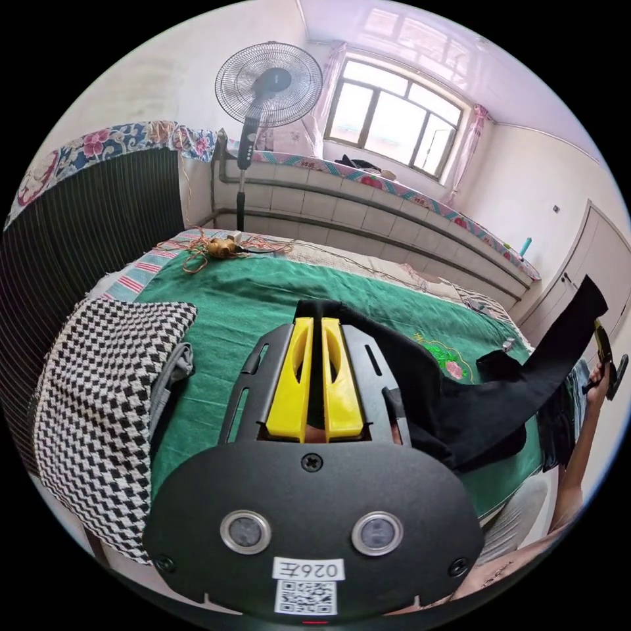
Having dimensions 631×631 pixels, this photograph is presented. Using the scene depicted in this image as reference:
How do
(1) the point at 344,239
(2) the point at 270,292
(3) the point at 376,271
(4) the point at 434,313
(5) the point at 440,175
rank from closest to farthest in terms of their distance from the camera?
(2) the point at 270,292
(4) the point at 434,313
(3) the point at 376,271
(1) the point at 344,239
(5) the point at 440,175

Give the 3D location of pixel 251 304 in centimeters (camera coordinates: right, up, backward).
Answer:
(-17.4, 4.0, -46.7)

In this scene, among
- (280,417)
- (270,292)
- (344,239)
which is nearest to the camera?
(280,417)

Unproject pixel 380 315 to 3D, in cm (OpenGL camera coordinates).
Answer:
(18.7, 1.2, -52.5)

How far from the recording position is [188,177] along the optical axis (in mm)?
701

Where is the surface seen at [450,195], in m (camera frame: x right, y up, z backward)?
(2.412, 2.249, -2.356)

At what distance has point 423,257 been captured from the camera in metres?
1.353

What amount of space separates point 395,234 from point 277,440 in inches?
59.08

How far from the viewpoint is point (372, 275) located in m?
0.683

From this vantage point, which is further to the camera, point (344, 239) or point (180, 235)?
point (344, 239)

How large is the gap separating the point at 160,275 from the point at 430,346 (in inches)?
33.44

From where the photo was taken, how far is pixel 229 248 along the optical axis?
0.522 m

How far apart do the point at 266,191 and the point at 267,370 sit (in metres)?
1.363

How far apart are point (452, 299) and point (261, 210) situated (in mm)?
1311

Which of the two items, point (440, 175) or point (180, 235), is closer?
point (180, 235)

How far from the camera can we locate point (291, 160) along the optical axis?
2.932ft

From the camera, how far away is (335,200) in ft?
3.603

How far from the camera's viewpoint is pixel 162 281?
0.429 metres

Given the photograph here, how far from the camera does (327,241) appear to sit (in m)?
1.307

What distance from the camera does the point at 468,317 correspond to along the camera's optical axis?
623 millimetres

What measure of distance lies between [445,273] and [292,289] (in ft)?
5.254

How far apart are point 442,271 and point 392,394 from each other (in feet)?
5.926

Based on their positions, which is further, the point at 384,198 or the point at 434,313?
the point at 384,198
